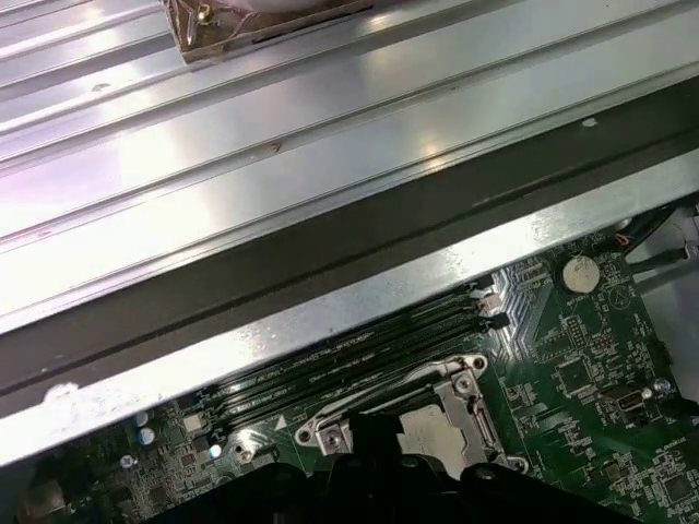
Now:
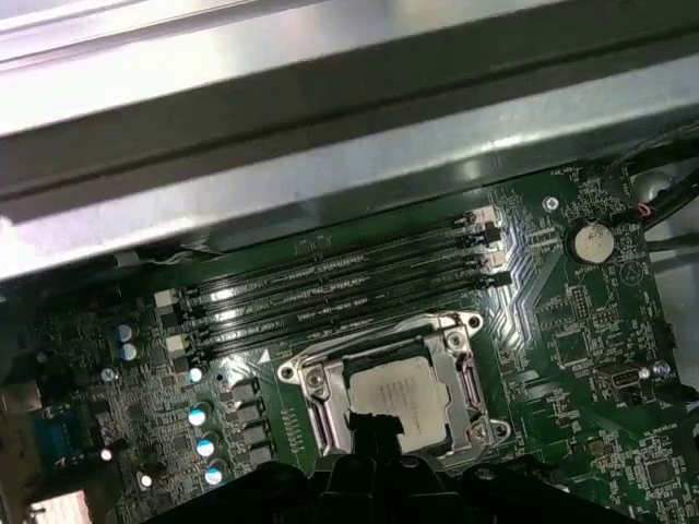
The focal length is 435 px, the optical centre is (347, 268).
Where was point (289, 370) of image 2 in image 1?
[307, 433]
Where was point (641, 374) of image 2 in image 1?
[644, 395]
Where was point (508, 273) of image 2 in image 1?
[505, 313]
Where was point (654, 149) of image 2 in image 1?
hidden
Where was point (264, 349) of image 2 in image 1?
[280, 416]
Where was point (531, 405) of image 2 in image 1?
[544, 437]
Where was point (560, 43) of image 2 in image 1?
[540, 170]
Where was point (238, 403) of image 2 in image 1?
hidden
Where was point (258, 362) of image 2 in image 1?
[275, 429]
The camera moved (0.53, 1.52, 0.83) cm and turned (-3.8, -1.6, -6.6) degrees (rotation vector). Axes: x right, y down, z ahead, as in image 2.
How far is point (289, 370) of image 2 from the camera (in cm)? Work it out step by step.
In image 1: (307, 433)
Lens distortion: small
With the camera's turn undone = (307, 433) rotated by (3.8, 1.6, 6.6) degrees = (303, 396)
Parallax in y = 396 - 370 = 26 px
Pixels from centre = 396 - 268 = 128 px
Depth = (focal length · move down - pixels from centre · move ahead) / parallax = (435 · 1.52 - 128 · 0.83) / 26 = (661.2 - 106.24) / 26 = 554.96 / 26 = 21.3 cm
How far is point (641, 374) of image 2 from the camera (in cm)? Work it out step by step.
In image 1: (644, 395)
Lens distortion: small
With the camera's turn undone = (644, 395) rotated by (3.8, 1.6, 6.6) degrees = (641, 400)
Parallax in y = 400 - 374 = 26 px
Pixels from centre = 400 - 268 = 132 px
Depth = (focal length · move down - pixels from centre · move ahead) / parallax = (435 · 1.52 - 132 · 0.83) / 26 = (661.2 - 109.56) / 26 = 551.64 / 26 = 21.2 cm
